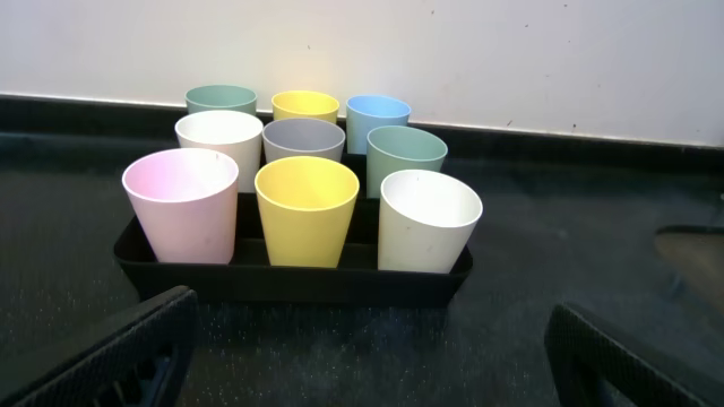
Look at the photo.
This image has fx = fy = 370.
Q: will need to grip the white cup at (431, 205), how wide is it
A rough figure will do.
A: 3 in.
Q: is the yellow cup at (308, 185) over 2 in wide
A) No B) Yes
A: B
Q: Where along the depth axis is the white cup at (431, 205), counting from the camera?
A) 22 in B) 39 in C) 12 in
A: C
